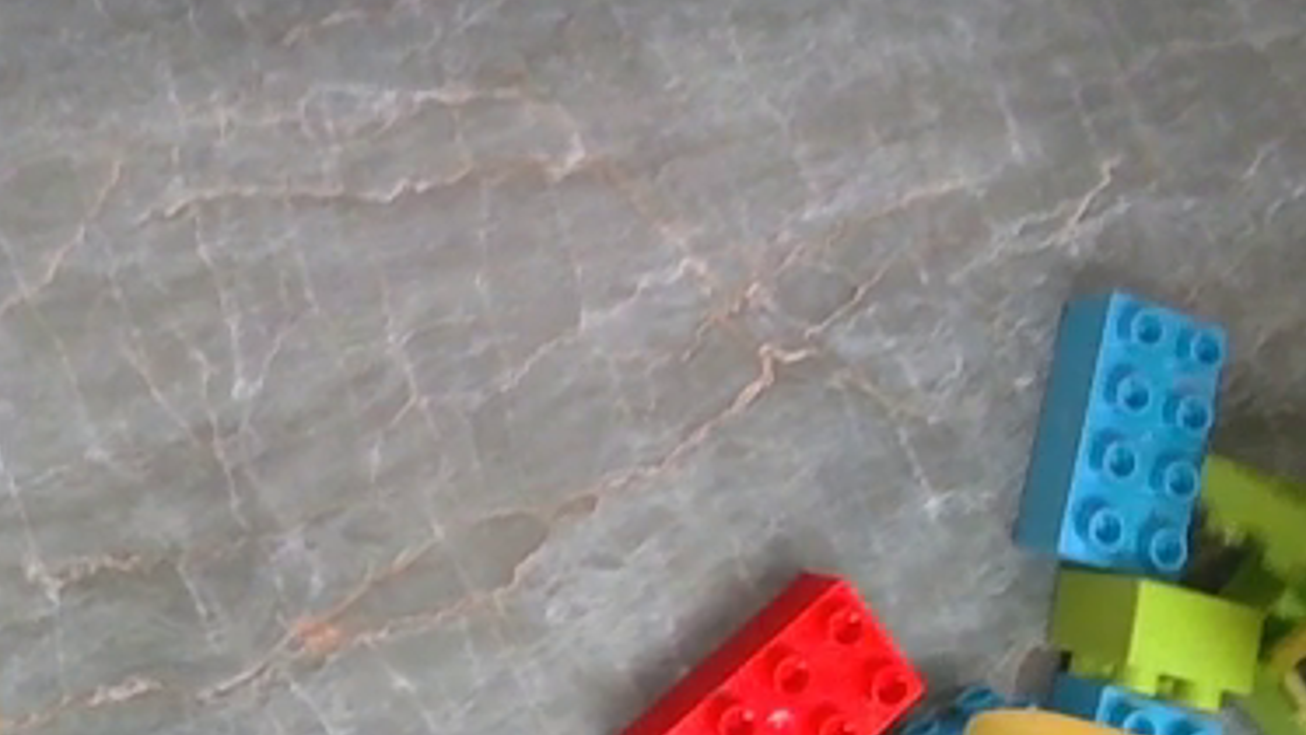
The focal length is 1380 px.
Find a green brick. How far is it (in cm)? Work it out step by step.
Pixel: (1146, 635)
Endpoints: (1140, 688), (1169, 583)
Size in the image = sqrt((1169 - 1140)**2 + (688 - 583)**2) = 109 px
True size ~ 2.4 cm
Depth = focal length * true size / size in the image = 1380 * 2.4 / 109 = 30.4 cm
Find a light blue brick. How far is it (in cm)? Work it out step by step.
Pixel: (1129, 407)
Endpoints: (1097, 565), (1148, 307)
Size in the image = sqrt((1148 - 1097)**2 + (565 - 307)**2) = 263 px
True size ~ 6.2 cm
Depth = focal length * true size / size in the image = 1380 * 6.2 / 263 = 32.5 cm
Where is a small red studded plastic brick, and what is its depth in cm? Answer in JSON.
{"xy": [772, 715], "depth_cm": 29.8}
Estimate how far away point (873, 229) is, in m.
0.339
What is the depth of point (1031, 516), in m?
0.328
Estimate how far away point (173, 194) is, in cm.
31.0
